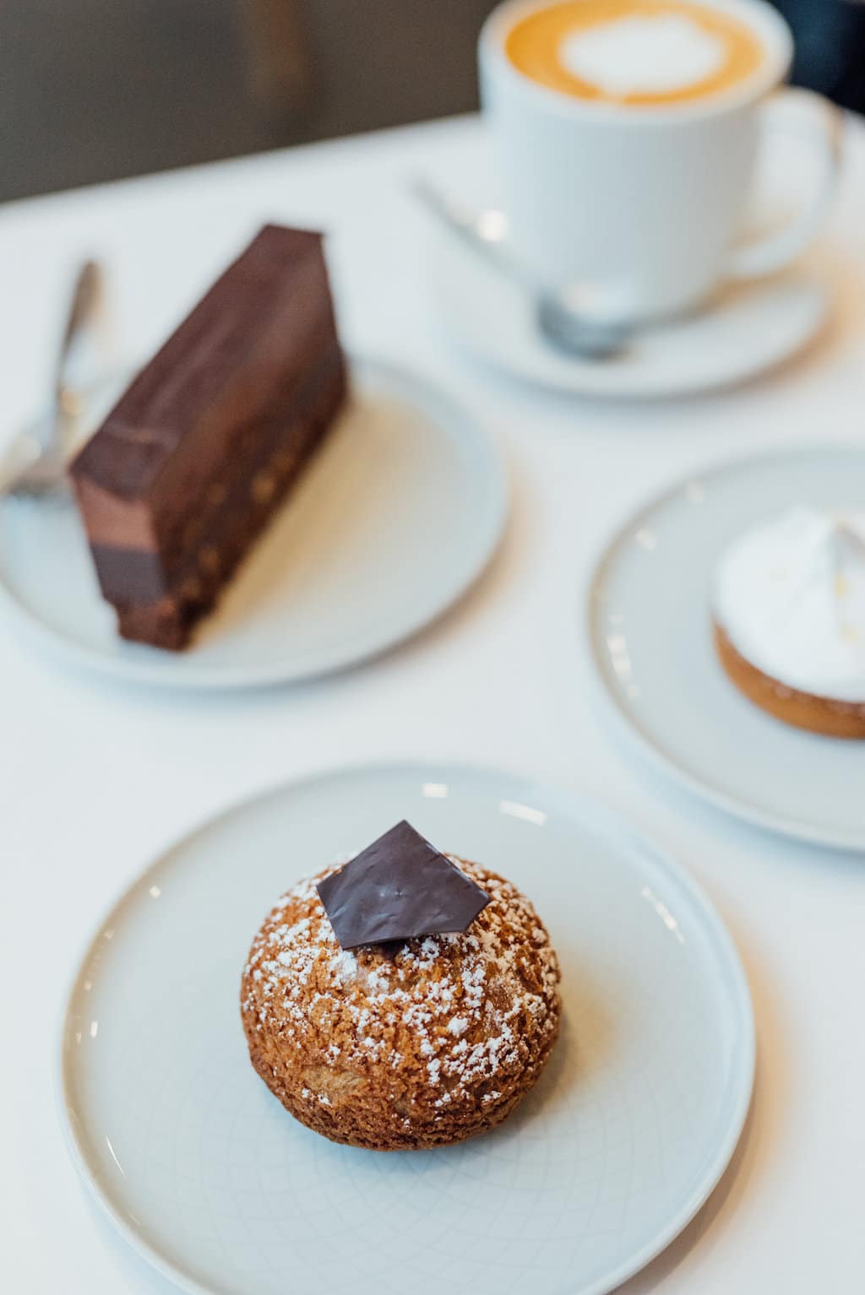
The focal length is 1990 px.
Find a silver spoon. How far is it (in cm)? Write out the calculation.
Pixel: (549, 307)
Edges: (415, 180), (617, 351)
Size in pixels = sqrt((617 - 415)**2 + (351 - 180)**2) = 265 px
True size ~ 9.1 cm
Depth = focal length * true size / size in pixels = 1990 * 9.1 / 265 = 68.3 cm
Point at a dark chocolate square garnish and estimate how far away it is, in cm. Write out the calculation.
Pixel: (399, 892)
Edges: (321, 899), (485, 891)
Size in pixels = sqrt((485 - 321)**2 + (899 - 891)**2) = 164 px
True size ~ 3.8 cm
Depth = focal length * true size / size in pixels = 1990 * 3.8 / 164 = 46.1 cm
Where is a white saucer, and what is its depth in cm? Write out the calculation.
Pixel: (651, 355)
Edges: (442, 320), (803, 344)
Size in pixels = sqrt((803 - 442)**2 + (344 - 320)**2) = 362 px
True size ~ 12.4 cm
Depth = focal length * true size / size in pixels = 1990 * 12.4 / 362 = 68.2 cm
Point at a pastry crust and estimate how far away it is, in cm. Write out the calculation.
Pixel: (401, 1021)
Edges: (247, 1031), (559, 1010)
Size in pixels = sqrt((559 - 247)**2 + (1031 - 1010)**2) = 313 px
True size ~ 7.4 cm
Depth = focal length * true size / size in pixels = 1990 * 7.4 / 313 = 47.0 cm
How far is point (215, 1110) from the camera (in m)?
0.480
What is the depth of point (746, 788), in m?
0.533
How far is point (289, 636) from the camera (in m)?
0.584
